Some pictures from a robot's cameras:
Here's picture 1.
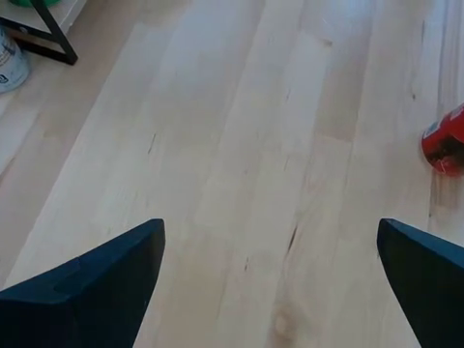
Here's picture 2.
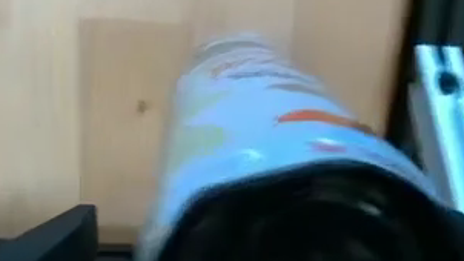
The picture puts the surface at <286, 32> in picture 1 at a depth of 39cm.
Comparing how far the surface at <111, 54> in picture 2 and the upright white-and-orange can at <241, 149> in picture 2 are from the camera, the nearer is the upright white-and-orange can at <241, 149> in picture 2.
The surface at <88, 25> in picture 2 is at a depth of 22cm.
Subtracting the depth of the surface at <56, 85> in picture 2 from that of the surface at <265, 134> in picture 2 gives -14cm.
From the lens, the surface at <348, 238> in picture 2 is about 8cm away.
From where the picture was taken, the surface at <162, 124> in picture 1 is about 33cm away.
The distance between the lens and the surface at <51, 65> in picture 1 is 35cm.
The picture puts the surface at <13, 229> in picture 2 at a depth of 24cm.
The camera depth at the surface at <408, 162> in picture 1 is 34cm.
